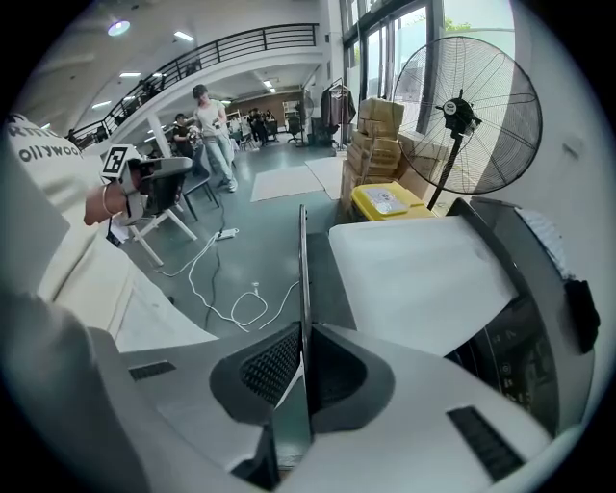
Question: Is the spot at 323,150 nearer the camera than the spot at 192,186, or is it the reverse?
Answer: The spot at 192,186.

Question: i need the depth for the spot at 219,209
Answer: 5.9 ft.

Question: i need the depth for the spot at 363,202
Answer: 2.3 ft.

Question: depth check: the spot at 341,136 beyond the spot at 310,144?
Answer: Nope.

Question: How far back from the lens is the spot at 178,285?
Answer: 3.5 ft.

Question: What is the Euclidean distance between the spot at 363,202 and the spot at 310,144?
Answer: 13.2 ft.

